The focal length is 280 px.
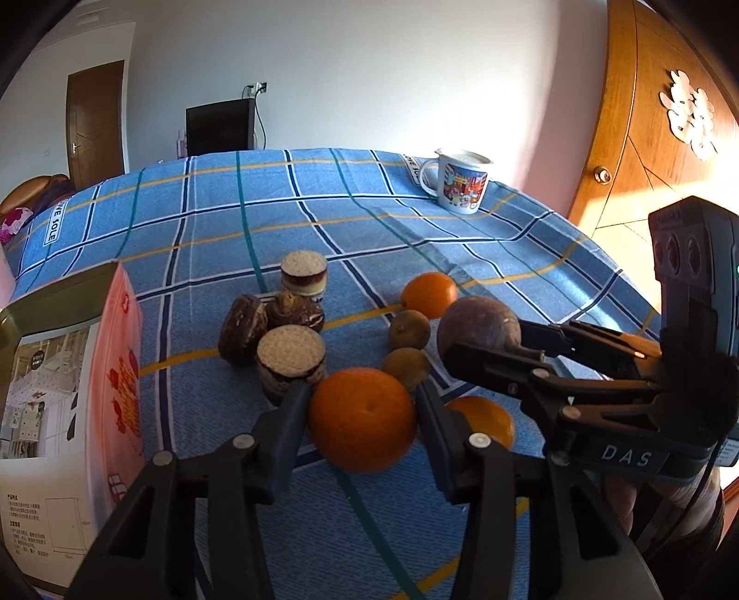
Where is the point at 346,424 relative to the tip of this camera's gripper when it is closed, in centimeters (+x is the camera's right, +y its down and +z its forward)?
(-0.5, 0.5, -3.2)

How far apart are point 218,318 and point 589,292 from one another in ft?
1.363

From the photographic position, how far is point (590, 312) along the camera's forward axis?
0.254 metres

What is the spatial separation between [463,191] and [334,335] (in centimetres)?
35.2

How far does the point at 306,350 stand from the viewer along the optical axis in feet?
0.430

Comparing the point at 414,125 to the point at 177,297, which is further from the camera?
the point at 414,125

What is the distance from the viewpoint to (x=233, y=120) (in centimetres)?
120.7

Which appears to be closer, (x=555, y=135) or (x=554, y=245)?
(x=554, y=245)

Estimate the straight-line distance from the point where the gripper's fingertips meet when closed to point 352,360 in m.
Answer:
0.038

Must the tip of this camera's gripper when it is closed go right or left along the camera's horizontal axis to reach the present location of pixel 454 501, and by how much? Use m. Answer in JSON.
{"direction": "right", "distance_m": 0.026}

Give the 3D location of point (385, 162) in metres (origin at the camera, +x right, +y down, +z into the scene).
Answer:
(0.042, -0.268, 0.442)

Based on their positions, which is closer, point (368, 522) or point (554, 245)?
point (368, 522)

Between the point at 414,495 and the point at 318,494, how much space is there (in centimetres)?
4.3

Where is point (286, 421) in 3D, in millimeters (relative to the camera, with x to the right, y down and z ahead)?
(-25, 35, 87)

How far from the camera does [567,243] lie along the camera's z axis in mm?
330

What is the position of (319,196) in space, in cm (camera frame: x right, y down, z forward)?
(-5.8, -16.7, 36.8)

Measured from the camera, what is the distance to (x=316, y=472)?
111 millimetres

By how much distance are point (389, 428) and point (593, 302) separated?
0.341 metres

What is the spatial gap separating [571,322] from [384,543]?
0.172 meters

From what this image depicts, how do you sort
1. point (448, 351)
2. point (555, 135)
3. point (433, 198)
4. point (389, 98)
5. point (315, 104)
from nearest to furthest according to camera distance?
point (448, 351) < point (433, 198) < point (555, 135) < point (389, 98) < point (315, 104)

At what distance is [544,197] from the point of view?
2.815 feet

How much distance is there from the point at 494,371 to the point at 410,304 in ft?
0.305

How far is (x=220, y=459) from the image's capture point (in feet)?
0.212

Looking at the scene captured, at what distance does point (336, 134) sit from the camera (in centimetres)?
118.3

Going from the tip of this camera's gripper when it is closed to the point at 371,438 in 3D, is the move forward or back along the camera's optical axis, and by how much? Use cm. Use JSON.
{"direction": "back", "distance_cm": 3.4}

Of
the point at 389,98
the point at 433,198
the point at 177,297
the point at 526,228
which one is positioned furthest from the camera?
the point at 389,98

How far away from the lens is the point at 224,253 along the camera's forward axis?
0.236 m
